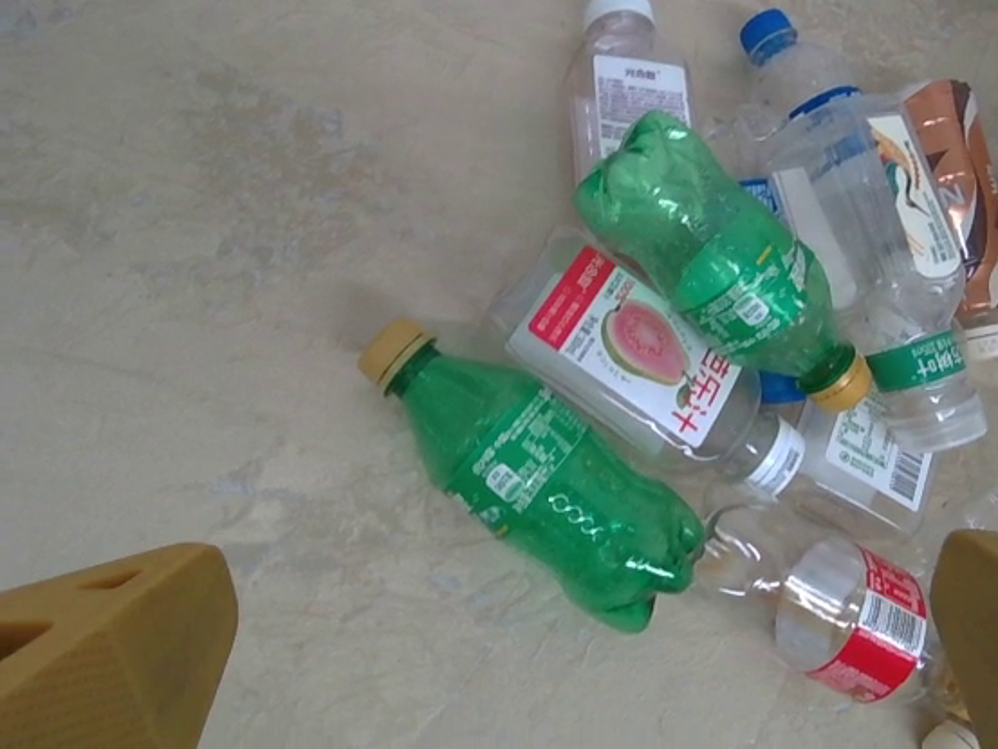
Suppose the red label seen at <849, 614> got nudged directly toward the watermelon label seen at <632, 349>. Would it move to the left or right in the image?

Left.

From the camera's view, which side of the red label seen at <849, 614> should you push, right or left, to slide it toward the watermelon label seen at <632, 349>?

Right.

